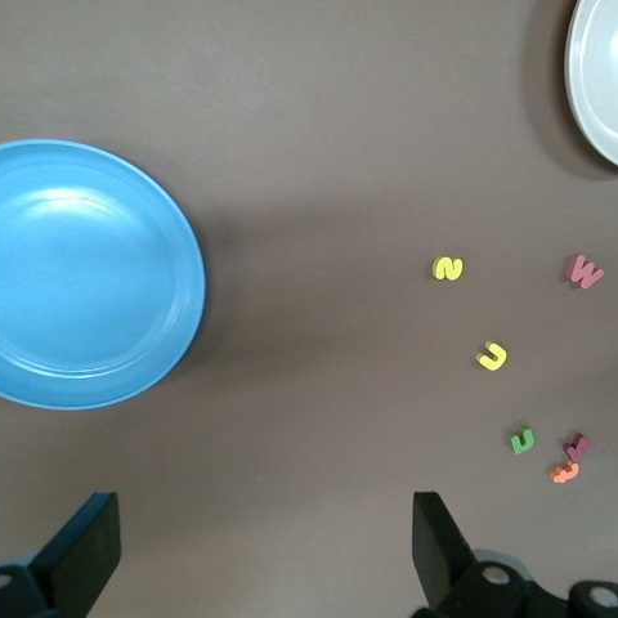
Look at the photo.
need to line up on the blue plate at (53, 264), how much each way
A) 17 cm right; 8 cm up
B) 17 cm left; 8 cm down
C) 17 cm left; 8 cm up
D) 17 cm right; 8 cm down
C)
Teleop check — nudging the hand 30 cm forward, would it still be short of the blue plate at (53, 264)?
A) Yes
B) No
B)
